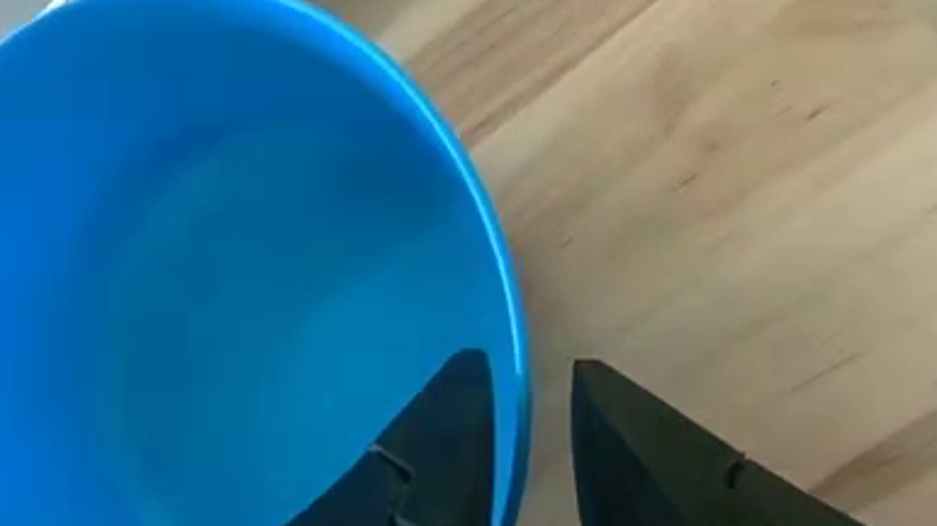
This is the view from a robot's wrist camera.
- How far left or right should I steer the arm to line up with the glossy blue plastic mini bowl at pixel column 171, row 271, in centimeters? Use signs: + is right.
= -7.0
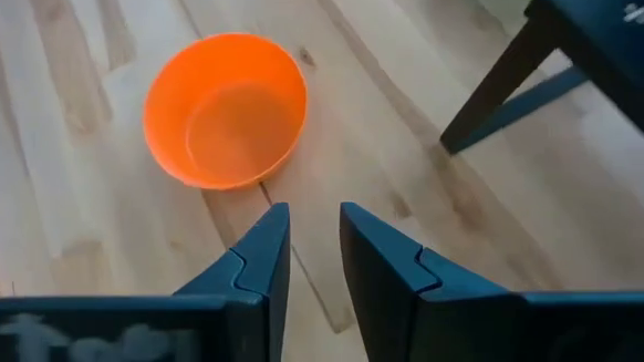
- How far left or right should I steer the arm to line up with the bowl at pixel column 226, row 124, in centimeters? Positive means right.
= -6.2
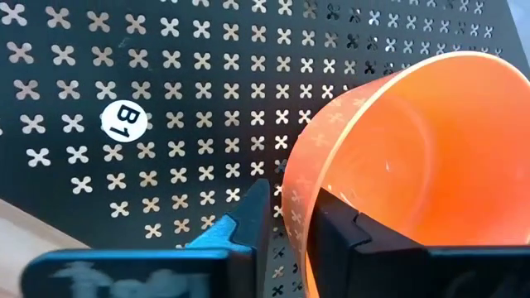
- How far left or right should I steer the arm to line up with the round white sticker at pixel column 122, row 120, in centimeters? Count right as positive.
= -6.2
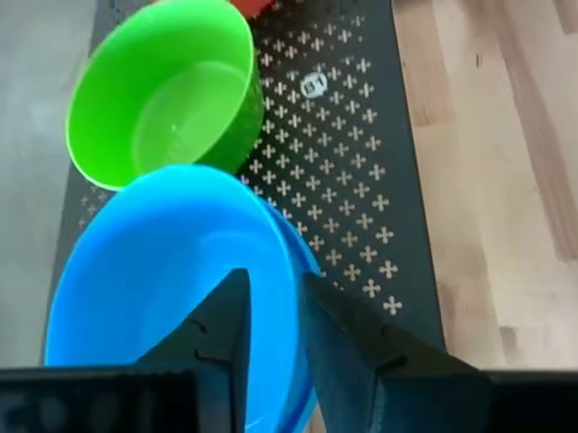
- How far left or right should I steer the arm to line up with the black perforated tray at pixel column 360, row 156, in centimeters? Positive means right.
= +4.9
